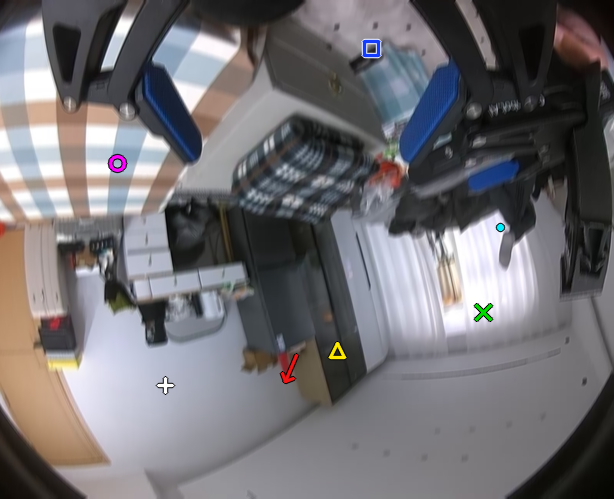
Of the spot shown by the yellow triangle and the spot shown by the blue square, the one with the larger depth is the spot shown by the yellow triangle.
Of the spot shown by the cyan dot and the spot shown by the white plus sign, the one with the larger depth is the spot shown by the cyan dot.
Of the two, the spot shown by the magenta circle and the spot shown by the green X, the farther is the spot shown by the green X.
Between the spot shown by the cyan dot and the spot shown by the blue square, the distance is 2.30 m.
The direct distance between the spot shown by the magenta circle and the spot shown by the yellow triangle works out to 2.24 m.
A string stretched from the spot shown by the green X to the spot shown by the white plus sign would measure 3.17 m.
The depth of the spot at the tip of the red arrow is 2.14 m.
